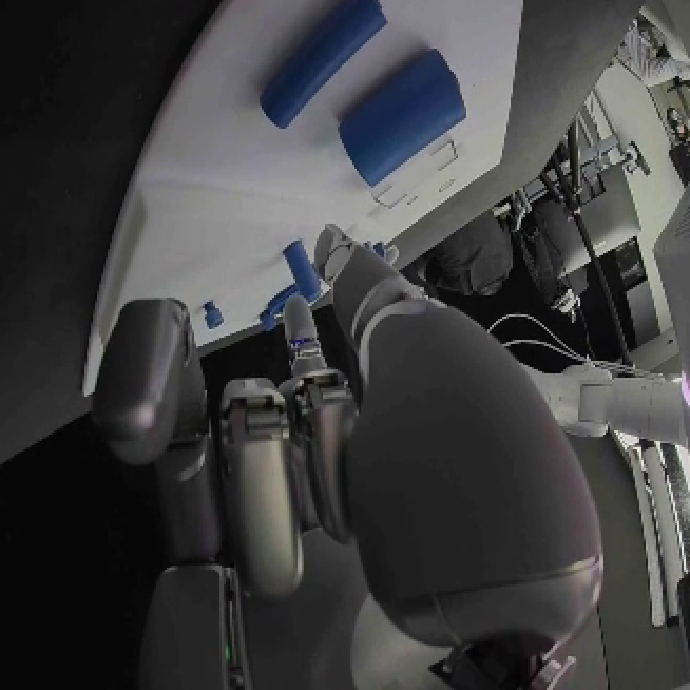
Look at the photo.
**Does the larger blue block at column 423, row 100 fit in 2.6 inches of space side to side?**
Yes

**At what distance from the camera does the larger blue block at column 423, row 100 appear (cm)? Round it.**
11 centimetres

